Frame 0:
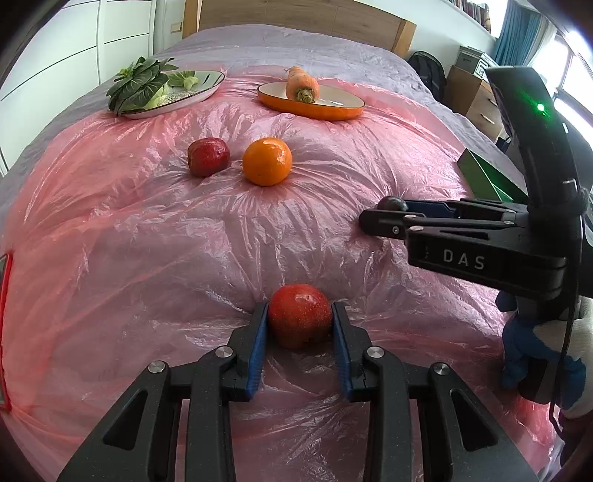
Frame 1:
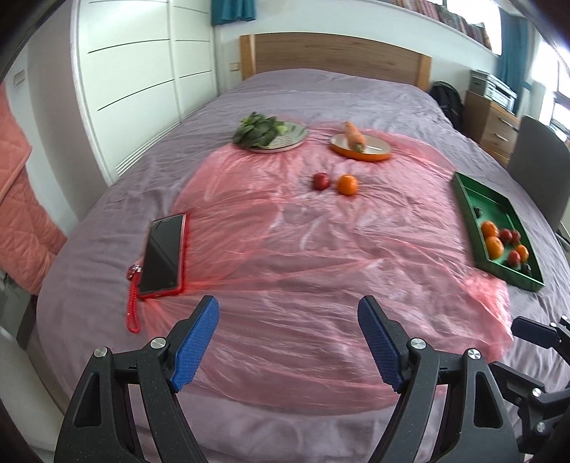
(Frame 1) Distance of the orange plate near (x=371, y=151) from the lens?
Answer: Close to 50.6 cm.
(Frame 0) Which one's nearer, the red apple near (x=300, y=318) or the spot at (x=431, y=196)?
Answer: The red apple near (x=300, y=318) sits closer.
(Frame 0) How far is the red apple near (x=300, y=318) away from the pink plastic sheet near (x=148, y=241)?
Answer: The distance is about 10.0 cm.
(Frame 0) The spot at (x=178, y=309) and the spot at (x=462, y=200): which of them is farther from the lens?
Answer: The spot at (x=462, y=200), by depth.
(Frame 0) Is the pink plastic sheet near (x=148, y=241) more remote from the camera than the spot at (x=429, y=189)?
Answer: nope
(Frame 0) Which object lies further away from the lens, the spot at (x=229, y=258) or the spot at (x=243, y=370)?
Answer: It's the spot at (x=229, y=258).
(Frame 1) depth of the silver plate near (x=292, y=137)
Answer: I'd say 58.6 cm.
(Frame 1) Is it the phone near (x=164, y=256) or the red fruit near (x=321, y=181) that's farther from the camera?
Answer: The red fruit, I'd say.
